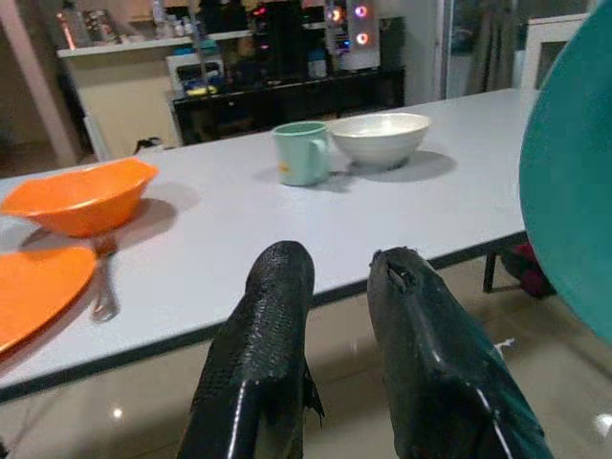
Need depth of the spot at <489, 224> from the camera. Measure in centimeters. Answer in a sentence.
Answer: The camera sees the spot at <489, 224> at a depth of 40.2 cm.
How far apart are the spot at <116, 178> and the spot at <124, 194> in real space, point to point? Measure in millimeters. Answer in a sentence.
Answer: The estimated distance from the spot at <124, 194> to the spot at <116, 178> is 131 mm.
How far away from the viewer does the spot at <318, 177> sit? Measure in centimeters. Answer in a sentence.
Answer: The spot at <318, 177> lies at roughly 56.0 cm from the camera.
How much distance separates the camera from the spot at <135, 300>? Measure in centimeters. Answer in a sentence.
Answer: The spot at <135, 300> sits 35.3 cm from the camera.
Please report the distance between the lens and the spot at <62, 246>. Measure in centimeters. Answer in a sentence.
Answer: The camera is separated from the spot at <62, 246> by 44.8 cm.
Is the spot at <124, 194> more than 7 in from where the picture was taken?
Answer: Yes.
